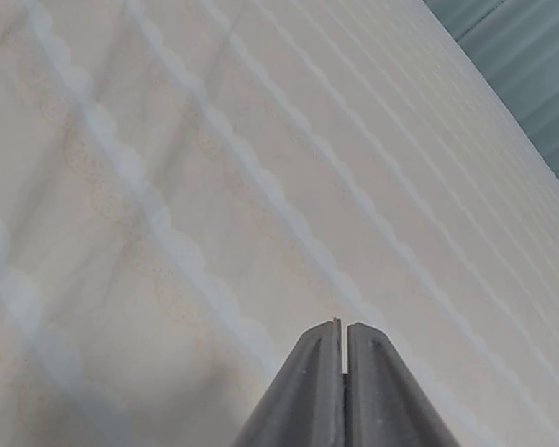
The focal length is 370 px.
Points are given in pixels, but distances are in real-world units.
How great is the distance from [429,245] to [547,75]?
1259 millimetres

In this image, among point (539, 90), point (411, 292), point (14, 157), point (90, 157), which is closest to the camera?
point (14, 157)

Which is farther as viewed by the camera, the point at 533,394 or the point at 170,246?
the point at 533,394

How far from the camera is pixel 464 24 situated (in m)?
1.167

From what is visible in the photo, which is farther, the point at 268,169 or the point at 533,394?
the point at 533,394

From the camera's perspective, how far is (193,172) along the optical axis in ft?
0.719

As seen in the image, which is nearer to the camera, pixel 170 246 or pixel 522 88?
pixel 170 246

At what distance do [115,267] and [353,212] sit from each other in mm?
180

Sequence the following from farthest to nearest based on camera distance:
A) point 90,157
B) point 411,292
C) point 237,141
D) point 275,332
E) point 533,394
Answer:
point 533,394, point 411,292, point 237,141, point 275,332, point 90,157

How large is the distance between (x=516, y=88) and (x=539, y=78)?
98mm

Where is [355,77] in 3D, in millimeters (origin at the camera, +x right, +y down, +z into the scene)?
(85, -167, 401)

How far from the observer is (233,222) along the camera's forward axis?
0.729 feet

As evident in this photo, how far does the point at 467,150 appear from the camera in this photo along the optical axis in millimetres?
520

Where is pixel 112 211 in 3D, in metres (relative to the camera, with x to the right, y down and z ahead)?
(-0.082, -0.004, 0.181)

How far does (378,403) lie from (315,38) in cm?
39.9

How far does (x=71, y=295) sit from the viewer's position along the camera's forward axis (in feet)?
0.512

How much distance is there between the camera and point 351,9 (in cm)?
51.9

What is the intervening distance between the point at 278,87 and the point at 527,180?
26.25 inches

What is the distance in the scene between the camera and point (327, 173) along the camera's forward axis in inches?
11.47

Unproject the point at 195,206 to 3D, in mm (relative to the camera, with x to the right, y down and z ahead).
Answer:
(-47, -9, 211)

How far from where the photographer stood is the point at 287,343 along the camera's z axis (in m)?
0.208

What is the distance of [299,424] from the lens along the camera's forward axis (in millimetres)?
71

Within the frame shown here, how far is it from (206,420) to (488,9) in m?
1.502
